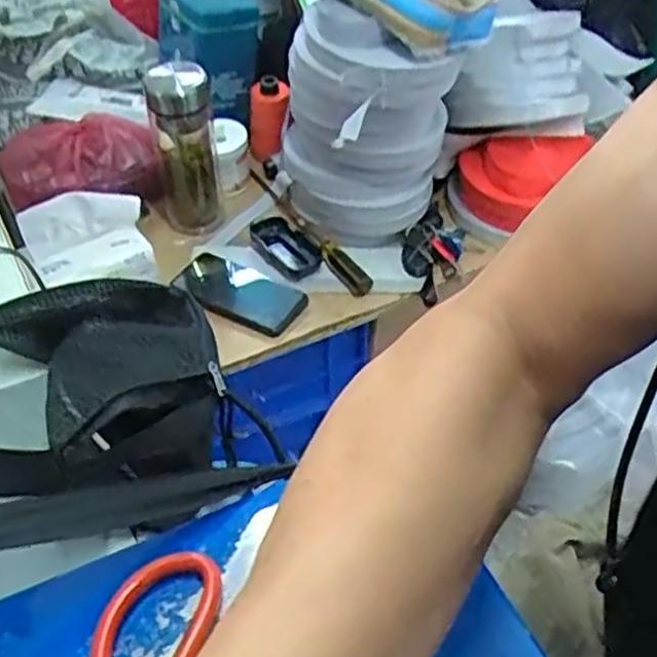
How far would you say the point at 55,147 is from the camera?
1059 millimetres

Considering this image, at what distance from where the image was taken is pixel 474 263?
1002 millimetres

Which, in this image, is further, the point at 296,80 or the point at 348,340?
the point at 348,340

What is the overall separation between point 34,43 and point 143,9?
193 mm

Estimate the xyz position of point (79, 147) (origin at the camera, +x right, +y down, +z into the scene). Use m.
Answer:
(-0.321, -0.233, 1.017)

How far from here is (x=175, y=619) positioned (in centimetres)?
37.7

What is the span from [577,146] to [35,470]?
83.7cm

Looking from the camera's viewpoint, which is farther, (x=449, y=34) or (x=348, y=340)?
(x=348, y=340)

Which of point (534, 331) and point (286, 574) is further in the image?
point (534, 331)

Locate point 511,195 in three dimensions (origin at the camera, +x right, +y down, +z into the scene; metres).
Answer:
(0.235, -0.170, 1.002)

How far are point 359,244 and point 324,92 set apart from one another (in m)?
0.20

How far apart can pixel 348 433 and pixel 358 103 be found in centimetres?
62.3

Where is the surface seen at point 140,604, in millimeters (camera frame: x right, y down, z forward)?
(-91, 134, 378)

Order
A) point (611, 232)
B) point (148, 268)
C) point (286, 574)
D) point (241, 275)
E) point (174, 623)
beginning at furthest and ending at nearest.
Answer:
1. point (241, 275)
2. point (148, 268)
3. point (174, 623)
4. point (611, 232)
5. point (286, 574)

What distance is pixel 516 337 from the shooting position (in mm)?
313

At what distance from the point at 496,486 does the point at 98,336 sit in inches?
12.33

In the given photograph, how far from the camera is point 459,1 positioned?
2.919ft

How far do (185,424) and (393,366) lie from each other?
19.7 cm

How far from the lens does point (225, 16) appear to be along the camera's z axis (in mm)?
1228

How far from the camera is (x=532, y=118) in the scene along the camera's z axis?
1.02 metres

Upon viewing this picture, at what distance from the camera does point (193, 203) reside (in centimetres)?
104.9

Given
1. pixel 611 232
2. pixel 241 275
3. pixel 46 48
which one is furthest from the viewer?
pixel 46 48

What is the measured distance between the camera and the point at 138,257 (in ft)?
3.04
